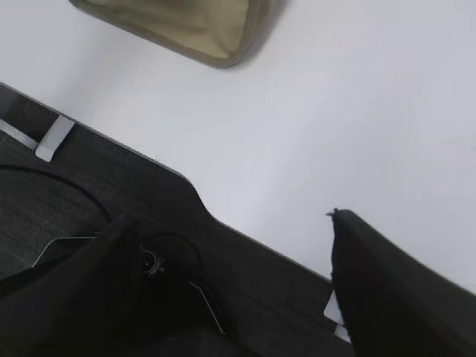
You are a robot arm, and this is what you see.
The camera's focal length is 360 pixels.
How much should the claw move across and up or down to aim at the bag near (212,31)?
0.019 metres left and 0.042 metres up
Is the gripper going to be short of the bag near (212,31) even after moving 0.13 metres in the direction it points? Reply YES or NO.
YES
